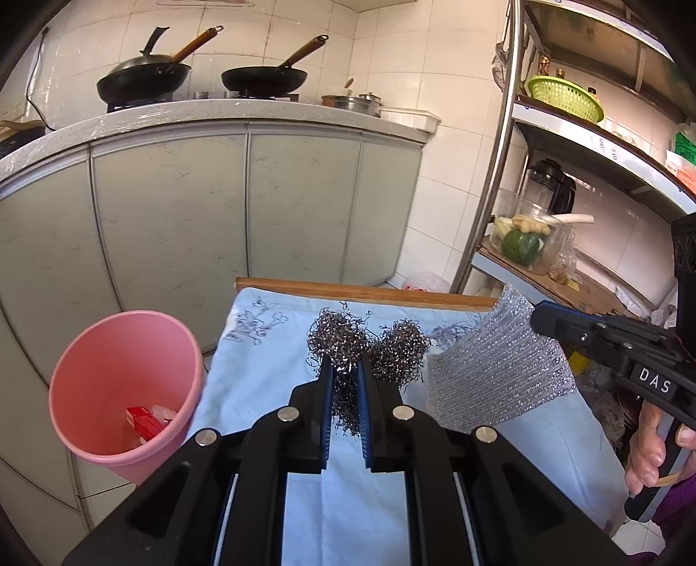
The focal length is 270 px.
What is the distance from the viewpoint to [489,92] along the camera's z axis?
2.281 ft

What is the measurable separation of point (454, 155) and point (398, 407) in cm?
113.0

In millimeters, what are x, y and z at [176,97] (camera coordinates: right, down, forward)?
(-685, -804, 693)

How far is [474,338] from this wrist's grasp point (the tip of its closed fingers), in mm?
122

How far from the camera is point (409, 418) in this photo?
0.076m

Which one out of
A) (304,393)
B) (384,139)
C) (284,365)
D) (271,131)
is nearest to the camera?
(304,393)

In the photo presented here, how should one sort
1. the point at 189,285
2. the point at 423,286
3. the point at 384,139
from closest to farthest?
1. the point at 189,285
2. the point at 384,139
3. the point at 423,286

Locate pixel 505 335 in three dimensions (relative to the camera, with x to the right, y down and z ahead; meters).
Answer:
(0.114, 0.028, 0.166)

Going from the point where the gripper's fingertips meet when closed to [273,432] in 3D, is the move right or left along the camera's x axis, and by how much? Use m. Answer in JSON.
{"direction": "left", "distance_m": 0.021}

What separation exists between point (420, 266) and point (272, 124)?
921 mm

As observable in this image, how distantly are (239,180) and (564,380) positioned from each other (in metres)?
0.723

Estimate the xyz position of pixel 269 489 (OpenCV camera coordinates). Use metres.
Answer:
(-0.018, 0.046, 0.049)

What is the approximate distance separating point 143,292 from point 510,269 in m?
0.921

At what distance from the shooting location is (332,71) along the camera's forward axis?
105.8 centimetres

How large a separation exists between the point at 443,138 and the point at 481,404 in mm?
1098

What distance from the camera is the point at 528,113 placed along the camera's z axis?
386 millimetres

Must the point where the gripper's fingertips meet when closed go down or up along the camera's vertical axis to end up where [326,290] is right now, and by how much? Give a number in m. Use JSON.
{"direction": "up", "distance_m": 0.044}

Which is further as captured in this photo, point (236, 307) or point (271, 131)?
point (271, 131)

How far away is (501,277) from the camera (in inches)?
22.72

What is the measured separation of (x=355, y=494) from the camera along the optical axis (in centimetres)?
18.1

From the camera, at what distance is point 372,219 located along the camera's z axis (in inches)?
40.73

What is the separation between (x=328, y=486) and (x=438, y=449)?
0.174 m

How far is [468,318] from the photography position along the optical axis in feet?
1.332

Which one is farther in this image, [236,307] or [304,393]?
[236,307]

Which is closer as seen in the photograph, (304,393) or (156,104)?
(304,393)

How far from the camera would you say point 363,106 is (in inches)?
31.64

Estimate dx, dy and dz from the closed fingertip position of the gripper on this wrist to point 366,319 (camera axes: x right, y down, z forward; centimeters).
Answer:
(2.9, -0.2, 24.4)
